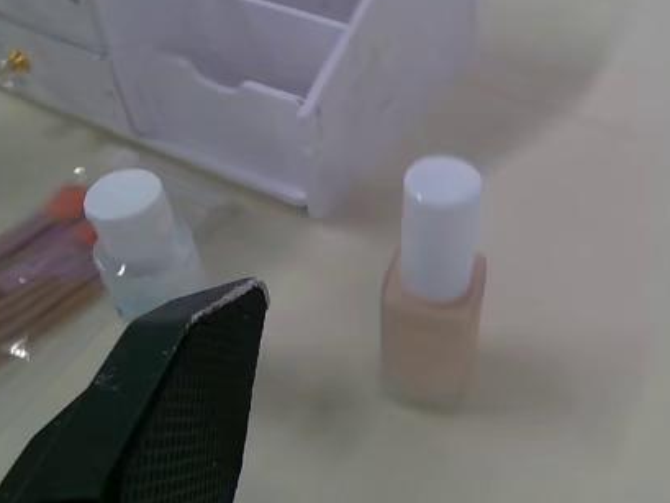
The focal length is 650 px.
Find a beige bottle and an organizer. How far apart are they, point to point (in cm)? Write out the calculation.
Beige bottle: at (436, 276), depth ≈ 20.4 cm
Organizer: at (254, 13), depth ≈ 33.3 cm
Offset in the image plane ≈ 15.8 cm
Depth offset = 33.3 − 20.4 = 12.9 cm
Straight-line distance = √(offset in the image plane² + depth offset²) = √(15.8² + 12.9²) = 20.4 cm
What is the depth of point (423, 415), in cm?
25.5
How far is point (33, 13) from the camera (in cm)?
31.8
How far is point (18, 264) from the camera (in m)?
0.296
